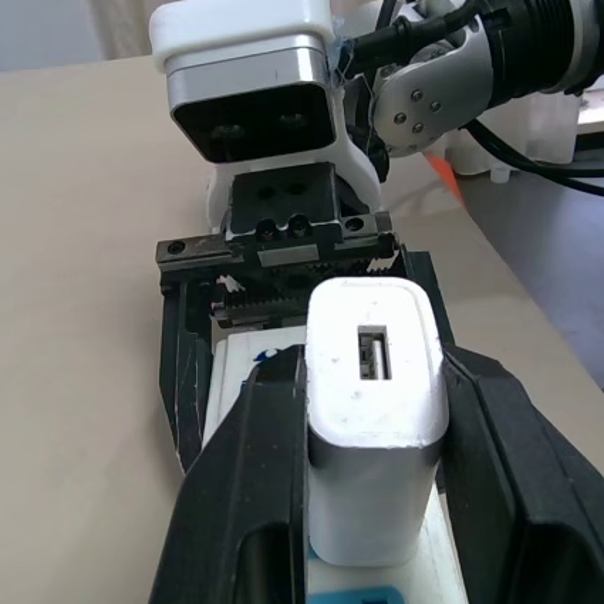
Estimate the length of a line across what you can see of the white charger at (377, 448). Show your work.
True span ~ 5.7 cm
Endpoints: (374, 278), (380, 566)
Apparent span = sqrt((380 - 374)**2 + (566 - 278)**2) = 288 px
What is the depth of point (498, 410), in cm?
7.4
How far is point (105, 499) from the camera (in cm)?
18.2
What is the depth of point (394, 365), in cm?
9.6
